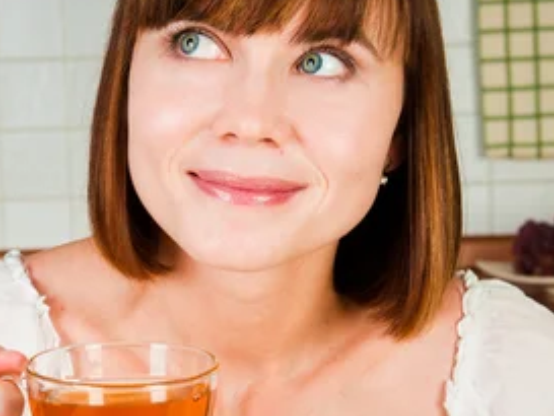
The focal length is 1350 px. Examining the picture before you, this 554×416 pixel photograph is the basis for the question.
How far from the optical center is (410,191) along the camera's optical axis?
1253 mm

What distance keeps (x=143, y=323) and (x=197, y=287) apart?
63 mm

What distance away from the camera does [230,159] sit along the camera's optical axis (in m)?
1.03

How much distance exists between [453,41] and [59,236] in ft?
2.73

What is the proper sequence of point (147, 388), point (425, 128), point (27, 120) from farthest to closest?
point (27, 120) → point (425, 128) → point (147, 388)

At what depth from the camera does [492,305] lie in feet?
4.35

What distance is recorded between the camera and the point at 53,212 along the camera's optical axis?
2543 millimetres

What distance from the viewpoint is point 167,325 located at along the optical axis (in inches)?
49.4

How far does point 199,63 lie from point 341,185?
5.8 inches

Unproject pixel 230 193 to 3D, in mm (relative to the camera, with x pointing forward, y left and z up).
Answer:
(1037, 36, 11)

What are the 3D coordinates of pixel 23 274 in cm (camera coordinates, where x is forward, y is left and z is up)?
(126, 24, -6)

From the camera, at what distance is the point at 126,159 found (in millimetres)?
1224

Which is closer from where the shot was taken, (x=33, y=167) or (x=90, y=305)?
(x=90, y=305)

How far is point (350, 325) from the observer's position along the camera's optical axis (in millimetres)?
1327

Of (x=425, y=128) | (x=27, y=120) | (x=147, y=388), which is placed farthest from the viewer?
(x=27, y=120)

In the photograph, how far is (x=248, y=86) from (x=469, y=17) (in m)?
1.60

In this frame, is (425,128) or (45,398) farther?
(425,128)

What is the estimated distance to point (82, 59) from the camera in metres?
2.52

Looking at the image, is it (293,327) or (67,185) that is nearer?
(293,327)

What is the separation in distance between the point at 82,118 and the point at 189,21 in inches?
59.2

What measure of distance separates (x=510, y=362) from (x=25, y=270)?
0.47 meters

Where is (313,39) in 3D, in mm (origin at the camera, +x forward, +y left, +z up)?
(1061, -28, 132)

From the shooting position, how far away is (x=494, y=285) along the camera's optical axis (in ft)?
4.51
